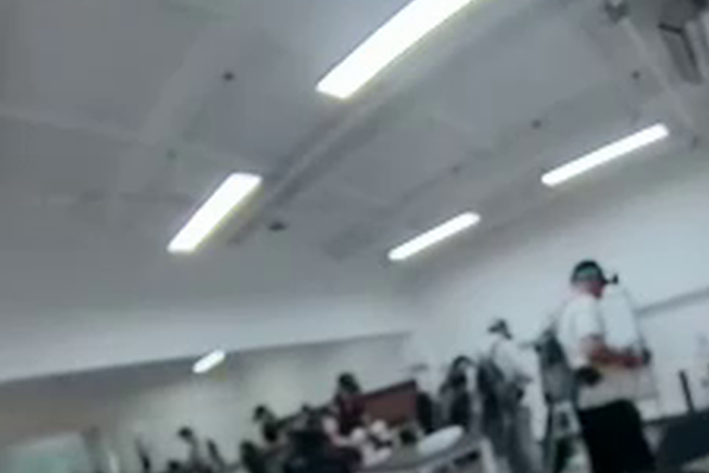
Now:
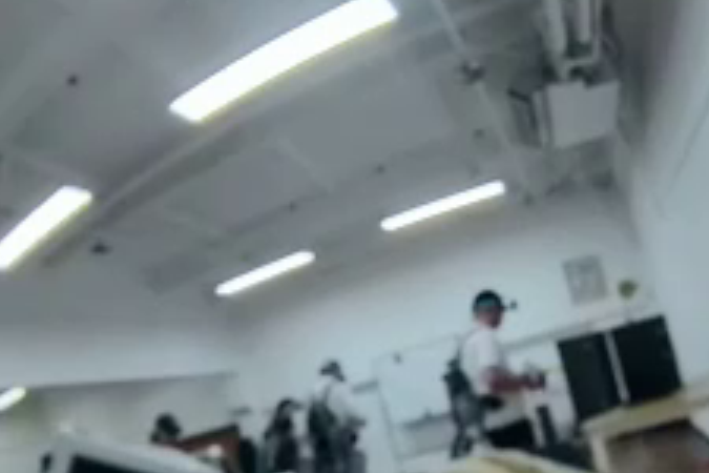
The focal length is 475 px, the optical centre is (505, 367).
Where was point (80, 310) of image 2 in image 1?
[266, 282]
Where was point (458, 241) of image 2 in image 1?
[626, 190]
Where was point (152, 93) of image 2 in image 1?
[302, 77]
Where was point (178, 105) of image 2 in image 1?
[325, 85]
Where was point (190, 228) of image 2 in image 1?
[360, 199]
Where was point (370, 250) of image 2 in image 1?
[535, 207]
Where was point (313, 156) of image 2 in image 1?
[468, 117]
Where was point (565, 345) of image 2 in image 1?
out of view
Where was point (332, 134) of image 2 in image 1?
[484, 93]
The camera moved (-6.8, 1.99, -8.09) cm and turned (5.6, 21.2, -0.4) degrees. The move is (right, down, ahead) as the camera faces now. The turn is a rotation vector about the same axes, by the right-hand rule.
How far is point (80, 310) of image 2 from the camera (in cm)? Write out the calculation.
In image 1: (266, 282)
Lens distortion: too large to triangulate
Depth: about 390.1 cm
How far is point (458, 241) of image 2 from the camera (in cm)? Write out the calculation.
In image 1: (626, 190)
Lens distortion: too large to triangulate
Depth: about 549.0 cm
